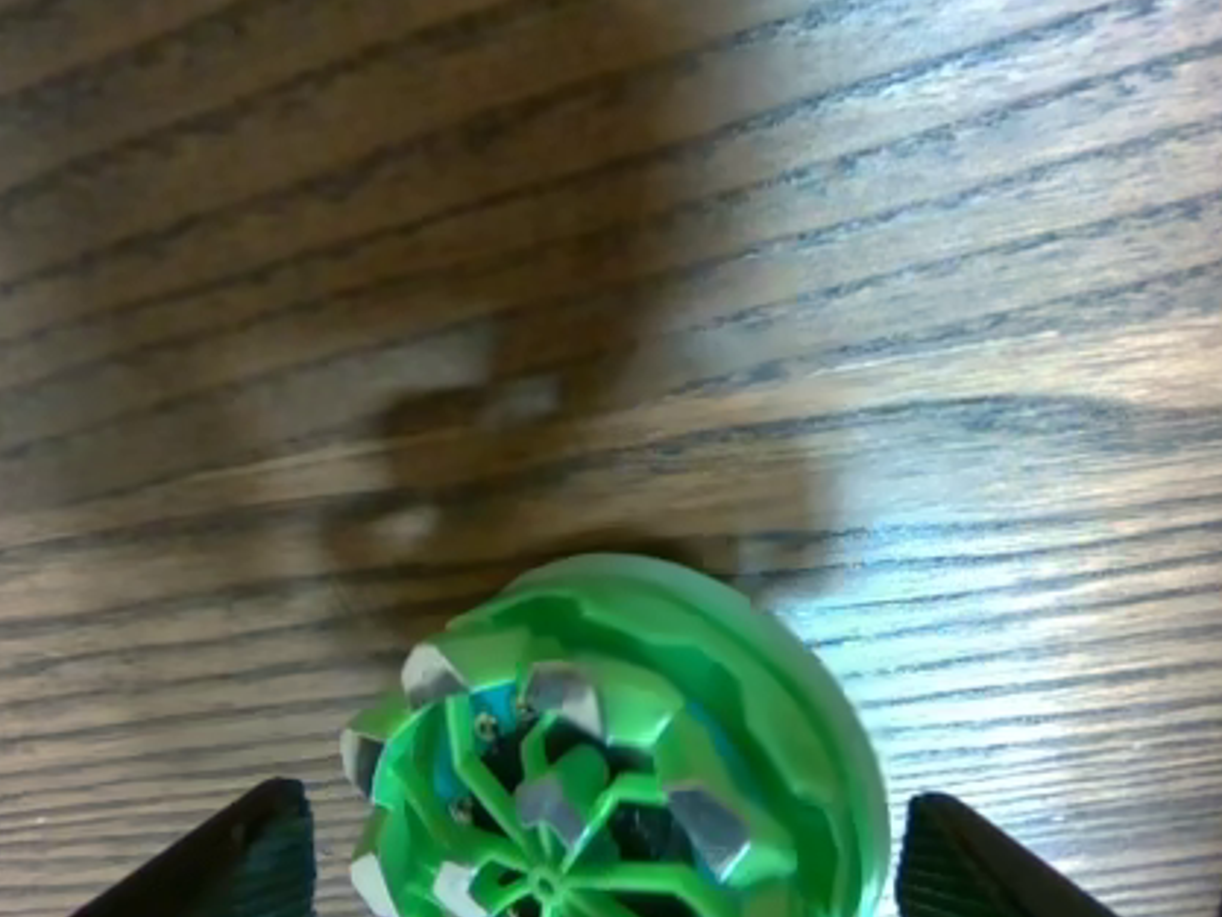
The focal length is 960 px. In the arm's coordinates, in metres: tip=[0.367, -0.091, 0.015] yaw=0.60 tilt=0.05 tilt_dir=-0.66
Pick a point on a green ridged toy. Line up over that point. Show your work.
Green ridged toy: pixel (613, 760)
Where the gripper would land: (605, 826)
Gap right in the image ≈ 0.000 m
Gap up in the image ≈ 0.011 m
Image right, in the arm's axes = (cos(yaw), sin(yaw)) = (cos(0.60), sin(0.60)) = (0.825, 0.565)
Image up, in the arm's axes = (-sin(yaw), cos(yaw)) = (-0.565, 0.825)
Move = gap right * image right + gap up * image up = 0.000 * (0.825, 0.565) + 0.011 * (-0.565, 0.825) = (-0.006, 0.009) m
New position = tip + move = (0.367, -0.091) + (-0.006, 0.009) = (0.361, -0.082) m
Length of the move = sqrt((-0.006)^2 + 0.009^2) = 0.011 m
Lined up to begin with (within 0.02 m)? 0.011 < 0.02, so yes
